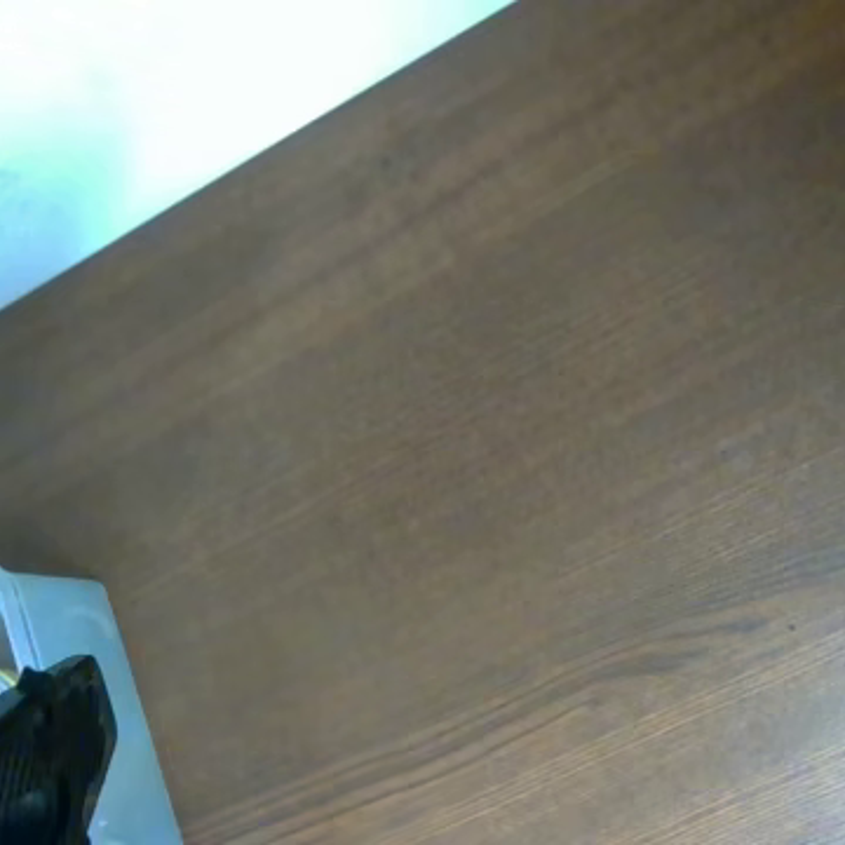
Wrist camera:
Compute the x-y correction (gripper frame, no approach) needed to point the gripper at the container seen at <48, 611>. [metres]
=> left: 0.242, down: 0.203
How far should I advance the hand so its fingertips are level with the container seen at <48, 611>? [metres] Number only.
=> 0.268
